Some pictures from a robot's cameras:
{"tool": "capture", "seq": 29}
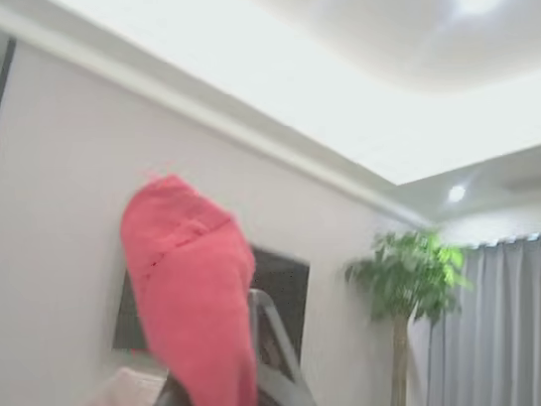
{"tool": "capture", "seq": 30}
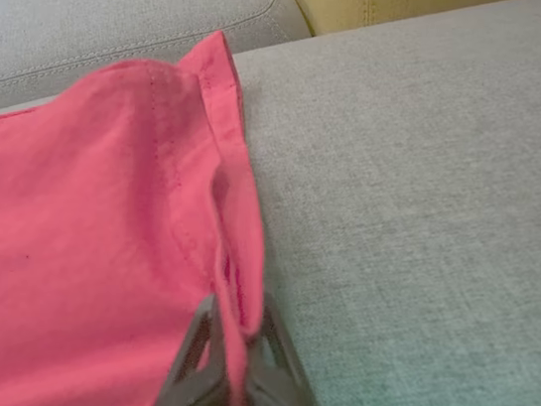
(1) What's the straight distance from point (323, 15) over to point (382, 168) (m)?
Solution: roughly 0.37 meters
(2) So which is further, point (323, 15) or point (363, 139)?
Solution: point (323, 15)
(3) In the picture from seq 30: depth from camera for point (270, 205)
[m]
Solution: roughly 0.17 meters
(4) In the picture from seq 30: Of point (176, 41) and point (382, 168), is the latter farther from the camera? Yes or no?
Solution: no
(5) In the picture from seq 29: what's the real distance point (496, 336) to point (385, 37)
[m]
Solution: roughly 2.33 meters
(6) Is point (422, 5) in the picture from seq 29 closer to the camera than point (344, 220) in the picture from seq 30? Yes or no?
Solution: no
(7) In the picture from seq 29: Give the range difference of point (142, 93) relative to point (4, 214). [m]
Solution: roughly 0.60 meters
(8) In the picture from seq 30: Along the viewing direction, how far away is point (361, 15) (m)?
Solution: roughly 0.46 meters
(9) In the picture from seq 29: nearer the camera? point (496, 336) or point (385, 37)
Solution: point (385, 37)
